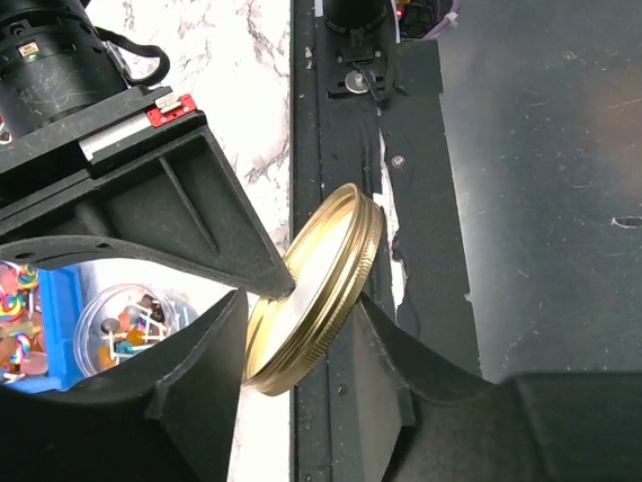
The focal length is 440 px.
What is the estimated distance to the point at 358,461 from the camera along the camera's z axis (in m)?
0.341

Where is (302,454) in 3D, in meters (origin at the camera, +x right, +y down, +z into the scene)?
(-0.015, 0.171, 0.350)

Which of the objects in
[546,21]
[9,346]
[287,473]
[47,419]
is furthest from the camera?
[546,21]

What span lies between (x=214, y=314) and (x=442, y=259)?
29.2 cm

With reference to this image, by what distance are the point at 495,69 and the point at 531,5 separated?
0.085m

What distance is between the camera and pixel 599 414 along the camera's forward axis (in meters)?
0.032

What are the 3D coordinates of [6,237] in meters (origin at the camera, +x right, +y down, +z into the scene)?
(-0.123, -0.002, 0.170)

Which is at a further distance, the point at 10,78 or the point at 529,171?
the point at 529,171

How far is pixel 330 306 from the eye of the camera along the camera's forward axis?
0.133 metres

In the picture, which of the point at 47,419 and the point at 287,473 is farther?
the point at 287,473

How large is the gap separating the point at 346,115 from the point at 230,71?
145 mm

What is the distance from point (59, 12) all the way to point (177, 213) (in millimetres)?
102

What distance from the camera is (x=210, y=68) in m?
0.489

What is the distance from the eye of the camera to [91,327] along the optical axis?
362 millimetres

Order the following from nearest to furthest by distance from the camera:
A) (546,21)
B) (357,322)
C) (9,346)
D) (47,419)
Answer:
(47,419) → (357,322) → (9,346) → (546,21)

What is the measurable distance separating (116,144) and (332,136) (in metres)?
0.287

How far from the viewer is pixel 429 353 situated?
0.092 meters

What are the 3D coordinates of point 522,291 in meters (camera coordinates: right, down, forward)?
(0.164, 0.041, 0.359)

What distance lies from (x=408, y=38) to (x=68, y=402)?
487mm

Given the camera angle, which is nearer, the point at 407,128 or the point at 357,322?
the point at 357,322

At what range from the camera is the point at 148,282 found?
16.40 inches

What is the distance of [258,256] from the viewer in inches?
7.74

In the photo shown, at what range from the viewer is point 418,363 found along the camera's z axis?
85 millimetres
